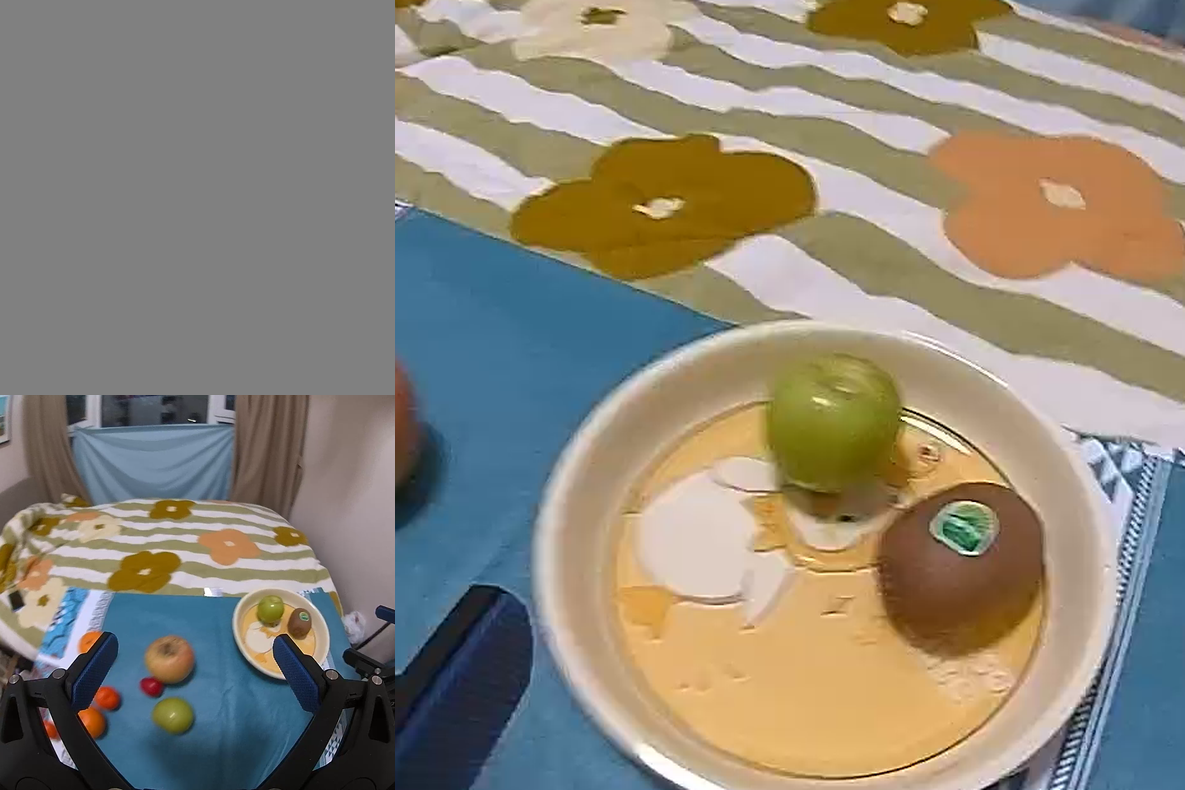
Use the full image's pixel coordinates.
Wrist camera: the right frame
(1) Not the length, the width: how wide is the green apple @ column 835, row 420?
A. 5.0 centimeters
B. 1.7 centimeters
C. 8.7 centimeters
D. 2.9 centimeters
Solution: A
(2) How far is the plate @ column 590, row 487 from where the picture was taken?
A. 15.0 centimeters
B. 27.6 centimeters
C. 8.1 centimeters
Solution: B
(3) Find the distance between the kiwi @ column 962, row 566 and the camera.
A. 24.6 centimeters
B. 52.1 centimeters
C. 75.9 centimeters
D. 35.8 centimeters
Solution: A
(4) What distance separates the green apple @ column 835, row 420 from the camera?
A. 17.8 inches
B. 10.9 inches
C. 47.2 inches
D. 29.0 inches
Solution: B
